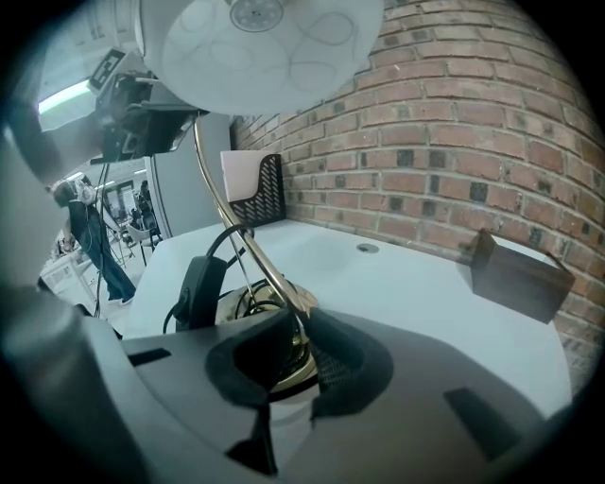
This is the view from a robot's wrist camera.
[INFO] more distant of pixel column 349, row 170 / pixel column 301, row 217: Pixel column 301, row 217
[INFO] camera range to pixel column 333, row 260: 31.5 cm
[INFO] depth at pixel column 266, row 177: 57.3 cm
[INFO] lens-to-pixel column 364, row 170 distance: 35.9 cm
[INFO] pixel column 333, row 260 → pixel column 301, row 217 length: 34.4 cm
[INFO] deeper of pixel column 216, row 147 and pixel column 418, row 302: Pixel column 216, row 147
